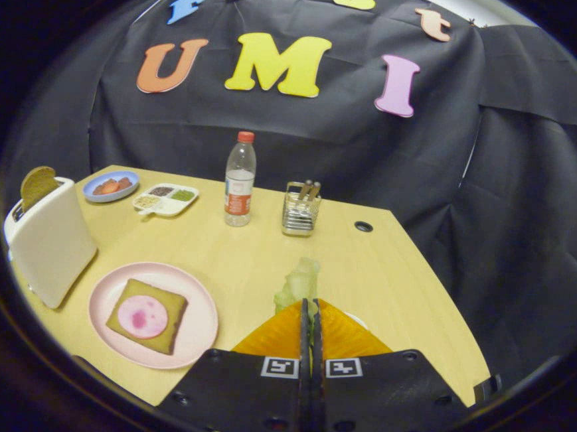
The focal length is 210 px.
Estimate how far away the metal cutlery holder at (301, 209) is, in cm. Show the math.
Physical size: about 8.1 cm
Edges: (283, 206), (317, 214)
Apparent size = sqrt((317 - 283)^2 + (214 - 206)^2) = 35 px
Distance from the camera = focal length * physical size / apparent size = 210 * 8.1 / 35 = 48.6 cm
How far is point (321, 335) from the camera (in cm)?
9.2
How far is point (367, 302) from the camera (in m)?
0.333
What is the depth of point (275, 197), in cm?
67.1
